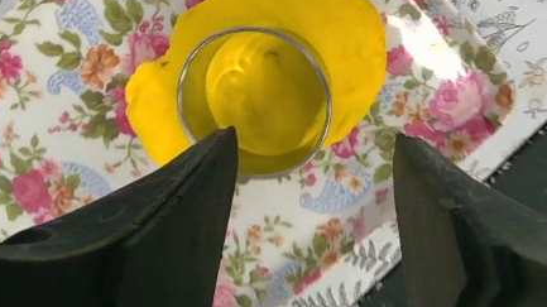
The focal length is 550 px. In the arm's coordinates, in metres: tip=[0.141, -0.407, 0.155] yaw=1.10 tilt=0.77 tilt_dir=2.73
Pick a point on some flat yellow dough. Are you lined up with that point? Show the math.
Flat yellow dough: at (351, 38)
Going straight down, the gripper lands at: (326, 92)
Offset right in the picture ≈ 0.012 m
Offset up in the picture ≈ 0.026 m
Picture right, in the arm's axes = (cos(yaw), sin(yaw)) = (cos(1.10), sin(1.10)) = (0.454, 0.891)
Picture up, in the arm's axes = (-sin(yaw), cos(yaw)) = (-0.891, 0.454)
Move = offset right × picture right + offset up × picture up = 0.012 × (0.454, 0.891) + 0.026 × (-0.891, 0.454) = (-0.018, 0.022) m
Goal = tip + move = (0.141, -0.407) + (-0.018, 0.022) = (0.123, -0.385) m
Distance to move = √((-0.018)² + 0.022²) = 0.028 m
Lined up (within 0.02 m)? 0.028 ≥ 0.02, so no
